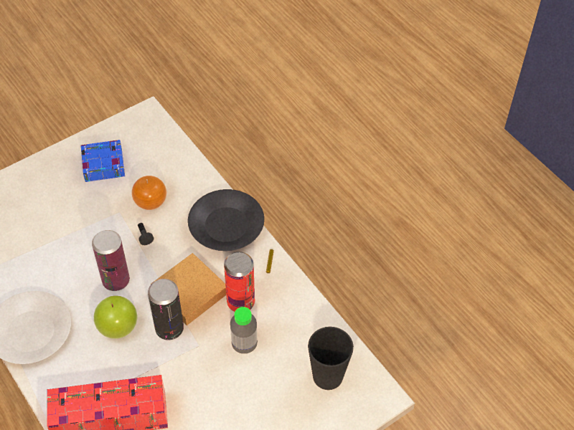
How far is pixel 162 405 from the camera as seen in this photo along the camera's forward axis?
64.26 inches

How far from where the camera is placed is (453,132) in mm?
2942

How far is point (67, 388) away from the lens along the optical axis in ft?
5.409

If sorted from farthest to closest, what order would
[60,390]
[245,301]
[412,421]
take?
[412,421], [245,301], [60,390]

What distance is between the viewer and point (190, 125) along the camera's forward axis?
2952 mm

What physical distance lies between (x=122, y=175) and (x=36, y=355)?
17.16 inches

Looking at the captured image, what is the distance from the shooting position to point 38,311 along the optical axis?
1813mm

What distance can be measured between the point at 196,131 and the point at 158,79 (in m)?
0.256

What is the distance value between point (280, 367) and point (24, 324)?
1.574ft

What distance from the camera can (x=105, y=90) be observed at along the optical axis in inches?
119.44

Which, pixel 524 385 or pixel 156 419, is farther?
pixel 524 385

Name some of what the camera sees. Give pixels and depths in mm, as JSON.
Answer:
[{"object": "cup", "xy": [329, 353], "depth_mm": 1734}, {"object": "box", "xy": [102, 160], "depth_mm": 2001}]

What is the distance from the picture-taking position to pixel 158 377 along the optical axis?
1663mm

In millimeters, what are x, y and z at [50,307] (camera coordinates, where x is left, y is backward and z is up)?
(440, -1810, -172)

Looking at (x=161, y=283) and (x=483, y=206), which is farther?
(x=483, y=206)

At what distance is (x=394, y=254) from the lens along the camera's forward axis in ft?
8.782

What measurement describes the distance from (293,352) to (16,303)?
0.525 m

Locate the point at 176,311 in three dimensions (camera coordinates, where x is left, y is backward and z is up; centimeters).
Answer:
(19.6, -171.5, -17.0)
